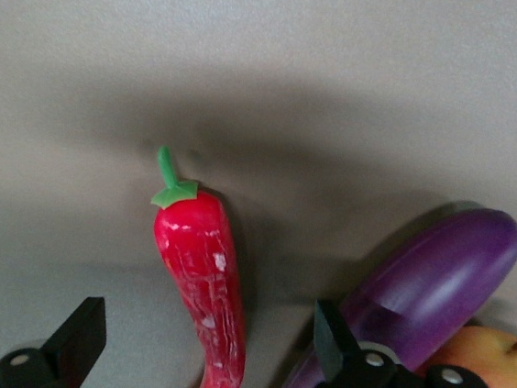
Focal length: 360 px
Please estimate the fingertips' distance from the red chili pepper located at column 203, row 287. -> Approx. 0.9 in
